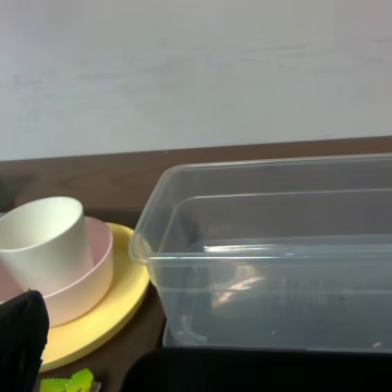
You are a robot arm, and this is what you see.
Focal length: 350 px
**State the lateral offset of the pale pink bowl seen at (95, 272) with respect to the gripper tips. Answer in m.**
0.106 meters left.

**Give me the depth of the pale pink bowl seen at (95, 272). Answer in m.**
0.305 meters.

